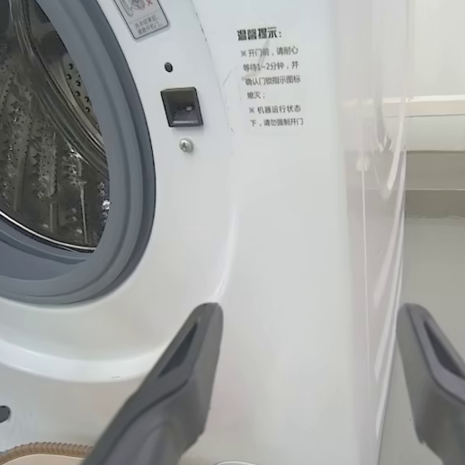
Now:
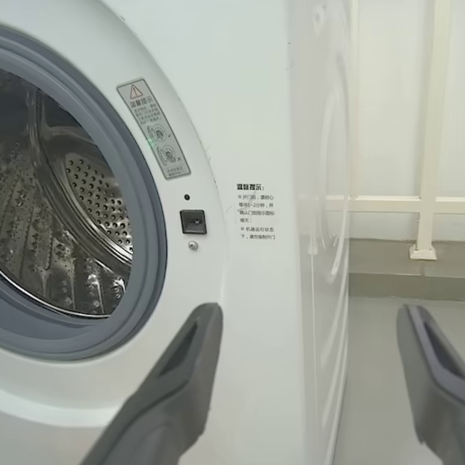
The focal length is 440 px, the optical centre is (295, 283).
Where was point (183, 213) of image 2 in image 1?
[165, 95]
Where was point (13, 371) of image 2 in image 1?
[6, 317]
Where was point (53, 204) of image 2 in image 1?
[56, 118]
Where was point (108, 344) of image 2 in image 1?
[103, 283]
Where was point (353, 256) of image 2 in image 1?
[410, 170]
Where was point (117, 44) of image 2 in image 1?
out of view
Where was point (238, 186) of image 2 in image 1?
[240, 35]
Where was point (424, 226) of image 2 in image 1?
out of view
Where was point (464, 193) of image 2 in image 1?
out of view
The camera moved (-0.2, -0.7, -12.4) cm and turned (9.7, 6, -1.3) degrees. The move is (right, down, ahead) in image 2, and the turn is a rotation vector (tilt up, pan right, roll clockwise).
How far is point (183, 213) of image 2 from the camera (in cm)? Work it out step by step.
Match in image 1: (165, 95)
Lens distortion: small
With the camera's turn undone = (165, 95) rotated by (-9.7, -6, 1.3) degrees = (126, 170)
Disparity in x = 126 − 183 = -57 px
Pixels from centre = 126 − 295 = -169 px
Depth = (focal length × move right − pixels from centre × move ahead) / disparity = (440 × (-0.2) − (-169) × (-12.4)) / (-57) = (-88 − 2095.6) / (-57) = -2183.6 / (-57) = 38.3 cm
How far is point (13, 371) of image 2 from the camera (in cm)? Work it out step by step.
Match in image 1: (6, 317)
Lens distortion: small
With the camera's turn undone = (6, 317) rotated by (-9.7, -6, 1.3) degrees = (-77, 392)
Disparity in x = -77 − 13 = -90 px
Pixels from centre = -77 − 295 = -372 px
Depth = (focal length × move right − pixels from centre × move ahead) / disparity = (440 × (-0.2) − (-372) × (-12.4)) / (-90) = (-88 − 4612.8) / (-90) = -4700.8 / (-90) = 52.2 cm
